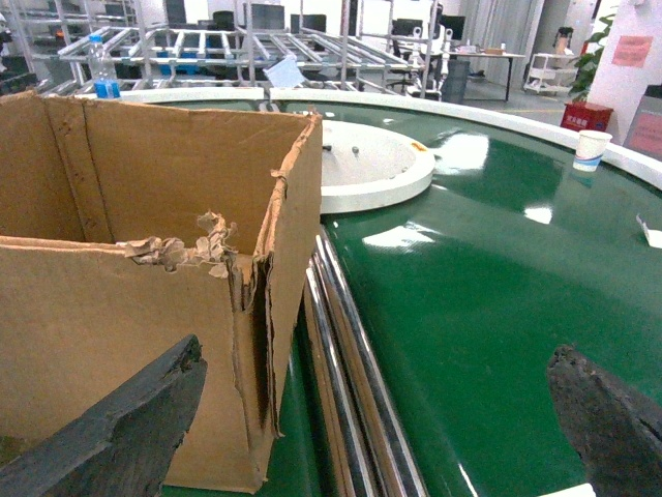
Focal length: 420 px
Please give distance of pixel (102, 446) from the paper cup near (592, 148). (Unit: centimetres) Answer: Just about 116 centimetres.
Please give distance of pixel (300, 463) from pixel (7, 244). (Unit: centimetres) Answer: Just about 24 centimetres.
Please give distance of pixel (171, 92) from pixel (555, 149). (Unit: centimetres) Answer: Just about 127 centimetres.
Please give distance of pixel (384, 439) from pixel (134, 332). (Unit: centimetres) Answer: Just about 22 centimetres.
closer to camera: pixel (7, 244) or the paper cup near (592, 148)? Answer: Pixel (7, 244).
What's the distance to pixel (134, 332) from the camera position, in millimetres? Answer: Pixel (134, 332) sits about 206 millimetres away.
